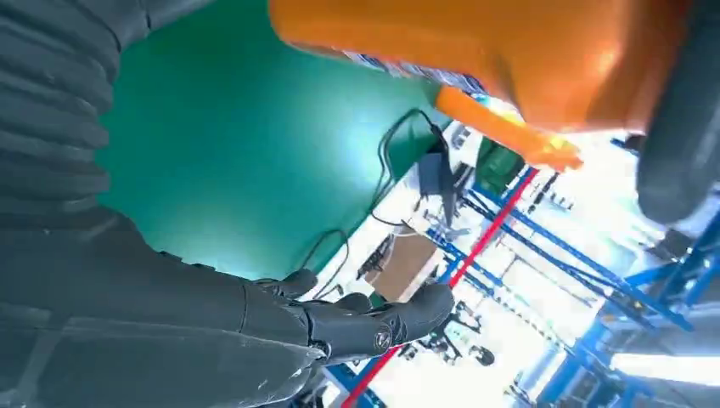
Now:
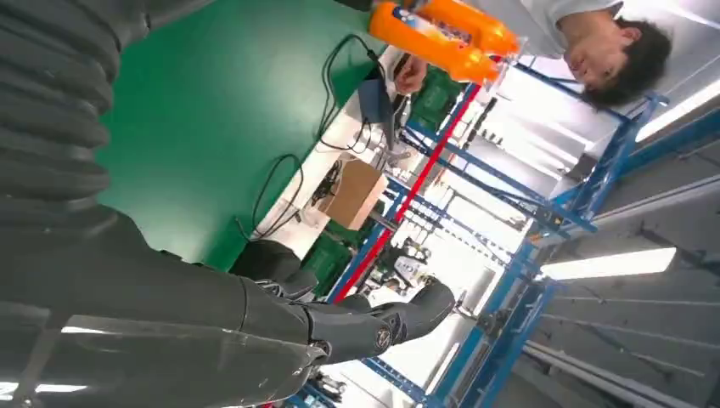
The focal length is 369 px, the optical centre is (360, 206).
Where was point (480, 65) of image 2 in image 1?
[561, 150]
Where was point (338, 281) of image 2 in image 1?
hidden
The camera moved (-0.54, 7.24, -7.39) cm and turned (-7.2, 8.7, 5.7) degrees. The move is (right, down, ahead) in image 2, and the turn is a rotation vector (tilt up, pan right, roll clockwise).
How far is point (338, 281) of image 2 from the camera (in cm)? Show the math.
Same point in image 1: hidden, so can't triangulate
Depth by eye ~ 244.0 cm
